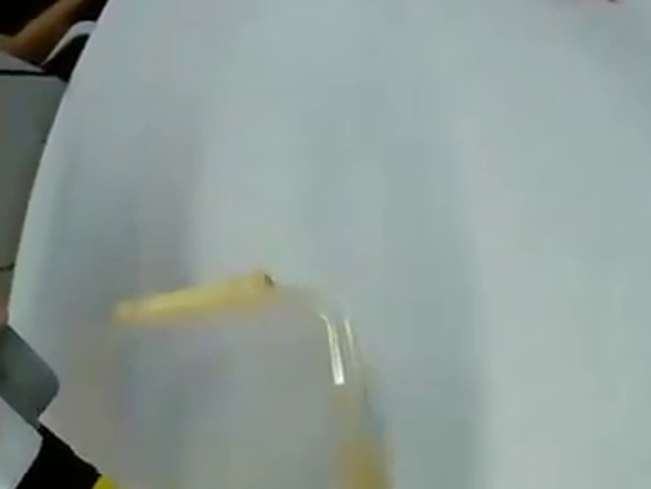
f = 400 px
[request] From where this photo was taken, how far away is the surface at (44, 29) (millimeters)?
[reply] 554 millimeters, roughly.
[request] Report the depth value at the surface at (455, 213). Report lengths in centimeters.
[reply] Roughly 21 centimeters.
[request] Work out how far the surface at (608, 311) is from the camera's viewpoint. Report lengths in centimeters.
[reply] Estimated at 18 centimeters.
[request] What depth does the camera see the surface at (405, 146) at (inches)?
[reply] About 9 inches from the camera.
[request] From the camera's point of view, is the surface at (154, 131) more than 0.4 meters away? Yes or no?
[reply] No
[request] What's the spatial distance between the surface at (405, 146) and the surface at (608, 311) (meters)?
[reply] About 0.15 meters.
